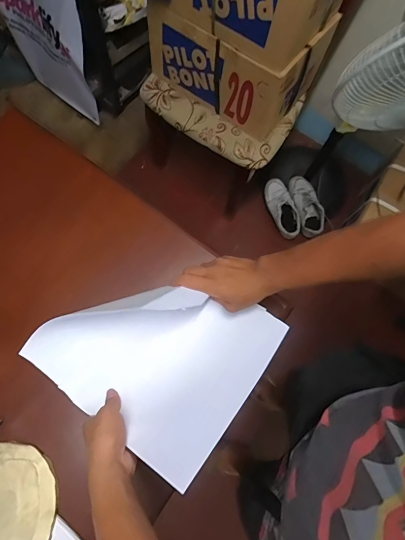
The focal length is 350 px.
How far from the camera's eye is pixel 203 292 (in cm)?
51.2

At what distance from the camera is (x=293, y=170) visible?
5.273ft

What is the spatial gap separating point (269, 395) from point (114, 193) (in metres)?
0.919

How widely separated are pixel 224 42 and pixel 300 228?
752mm

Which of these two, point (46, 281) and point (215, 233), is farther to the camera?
point (215, 233)

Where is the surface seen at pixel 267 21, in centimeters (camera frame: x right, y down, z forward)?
(14.3, -54.5, 72.9)

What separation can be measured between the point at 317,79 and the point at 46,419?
1360 mm

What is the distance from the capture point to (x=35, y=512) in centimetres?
49.0

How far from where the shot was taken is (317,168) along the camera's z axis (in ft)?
5.270

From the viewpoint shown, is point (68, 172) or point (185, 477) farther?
point (68, 172)

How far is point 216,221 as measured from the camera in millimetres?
1541

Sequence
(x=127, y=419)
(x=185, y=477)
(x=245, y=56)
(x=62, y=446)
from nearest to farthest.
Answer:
(x=185, y=477) → (x=127, y=419) → (x=62, y=446) → (x=245, y=56)

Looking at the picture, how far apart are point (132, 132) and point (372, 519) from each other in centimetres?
156.5

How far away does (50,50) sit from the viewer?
1.258 m

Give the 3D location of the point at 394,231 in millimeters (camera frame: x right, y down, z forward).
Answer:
(196, -40, 357)

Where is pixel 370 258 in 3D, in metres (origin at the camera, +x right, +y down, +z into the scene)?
(0.186, -0.013, 0.387)

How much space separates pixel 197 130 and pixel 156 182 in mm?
501

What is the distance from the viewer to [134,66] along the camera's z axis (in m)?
1.404

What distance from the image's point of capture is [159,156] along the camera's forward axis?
1464 millimetres

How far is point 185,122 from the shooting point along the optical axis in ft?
3.418

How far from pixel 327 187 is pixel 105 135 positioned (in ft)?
3.511

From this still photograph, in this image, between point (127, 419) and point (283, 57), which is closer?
point (127, 419)

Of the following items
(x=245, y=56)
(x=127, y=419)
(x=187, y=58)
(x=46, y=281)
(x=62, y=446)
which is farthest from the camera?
(x=187, y=58)
